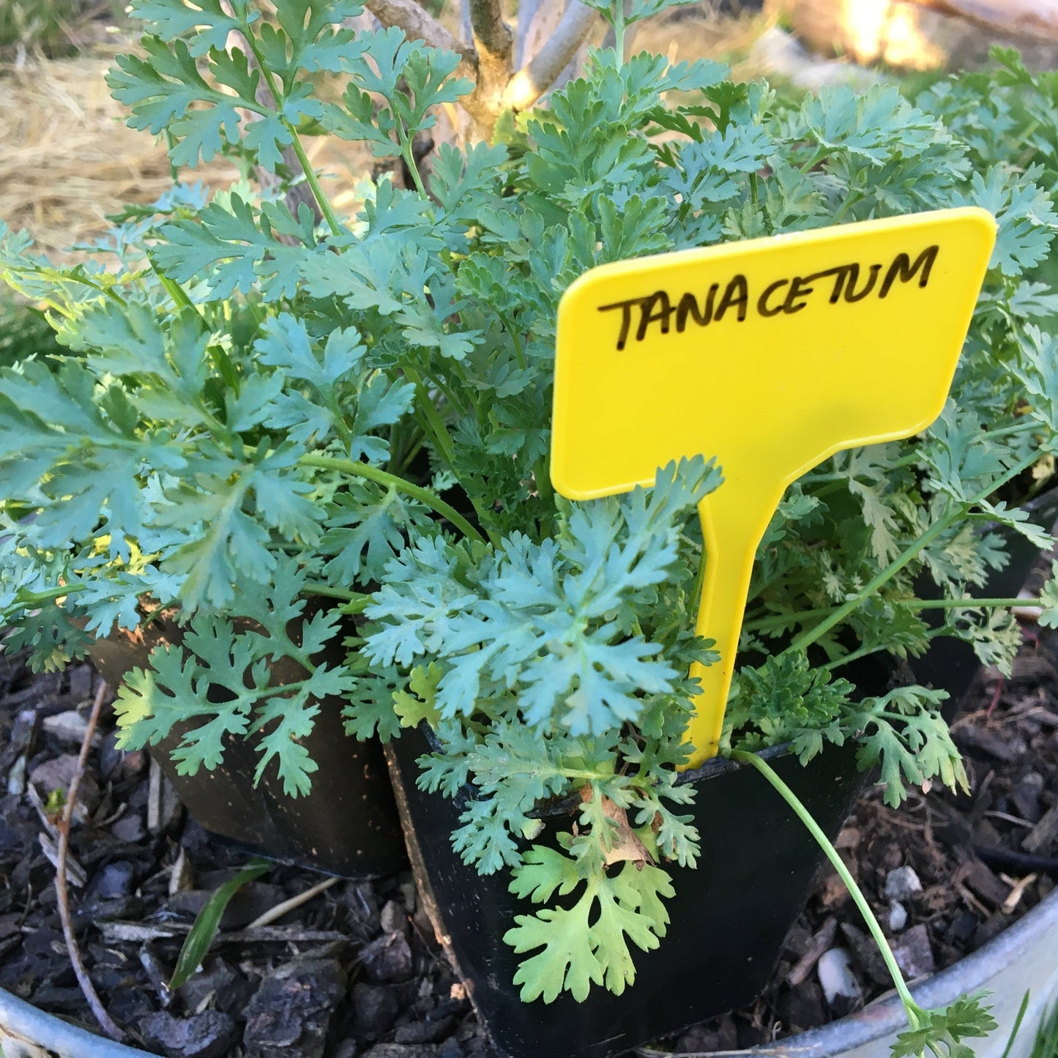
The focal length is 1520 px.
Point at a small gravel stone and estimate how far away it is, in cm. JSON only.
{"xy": [62, 780], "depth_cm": 48.1}
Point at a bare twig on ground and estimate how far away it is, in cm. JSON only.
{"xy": [61, 875], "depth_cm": 44.3}
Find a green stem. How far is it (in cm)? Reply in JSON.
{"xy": [901, 602], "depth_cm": 37.2}
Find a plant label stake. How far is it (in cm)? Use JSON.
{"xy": [758, 377], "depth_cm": 30.0}
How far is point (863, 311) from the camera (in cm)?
29.8
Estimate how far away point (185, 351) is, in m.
0.291
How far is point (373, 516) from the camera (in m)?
0.342
